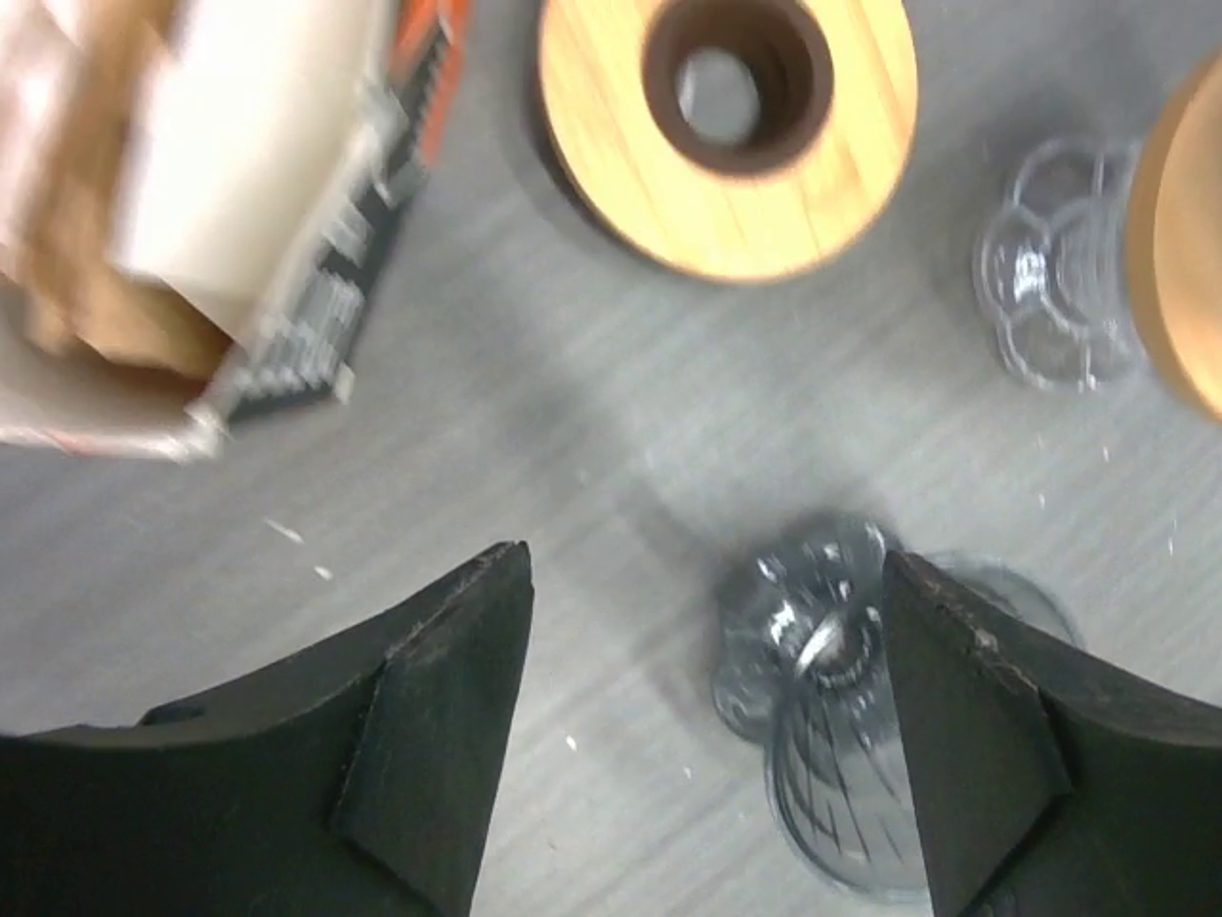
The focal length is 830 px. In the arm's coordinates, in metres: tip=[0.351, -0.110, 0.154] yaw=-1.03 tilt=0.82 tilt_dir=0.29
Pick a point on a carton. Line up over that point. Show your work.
Carton: pixel (138, 230)
Where the gripper would land: (606, 480)
Gap right in the picture ≈ -0.092 m
Gap up in the picture ≈ 0.056 m
Picture right, in the arm's axes = (cos(yaw), sin(yaw)) = (cos(-1.03), sin(-1.03)) = (0.515, -0.857)
Picture up, in the arm's axes = (-sin(yaw), cos(yaw)) = (0.857, 0.515)
Move = gap right × picture right + gap up × picture up = -0.092 × (0.515, -0.857) + 0.056 × (0.857, 0.515) = (0.001, 0.108) m
New position = tip + move = (0.351, -0.110) + (0.001, 0.108) = (0.352, -0.002) m
Distance to move = √(0.001² + 0.108²) = 0.108 m
Lined up before moving (within 0.02 m)? 0.108 ≥ 0.02, so no
